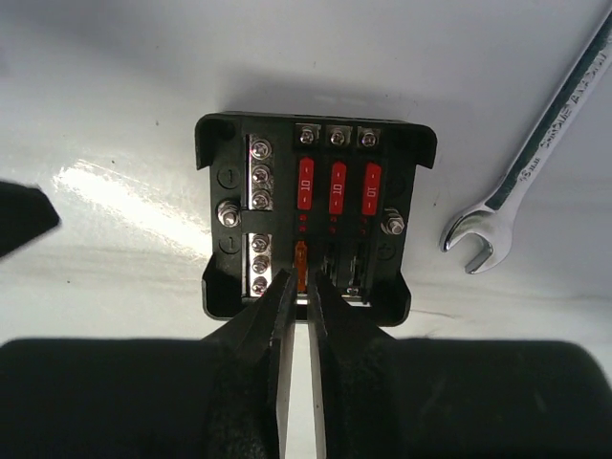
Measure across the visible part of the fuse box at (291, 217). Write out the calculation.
Real size: about 8.0 cm
Edges: (211, 214), (406, 223)
Size in the image = sqrt((406 - 211)^2 + (223 - 214)^2) = 195 px
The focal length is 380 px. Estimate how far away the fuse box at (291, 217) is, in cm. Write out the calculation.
Depth = focal length * real size / size in the image = 380 * 8.0 / 195 = 15.6 cm
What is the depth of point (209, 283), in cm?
15.8
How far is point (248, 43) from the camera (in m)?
0.152
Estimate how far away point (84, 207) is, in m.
0.175
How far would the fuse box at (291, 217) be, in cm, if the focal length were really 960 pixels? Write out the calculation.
Depth = focal length * real size / size in the image = 960 * 8.0 / 195 = 39.4 cm
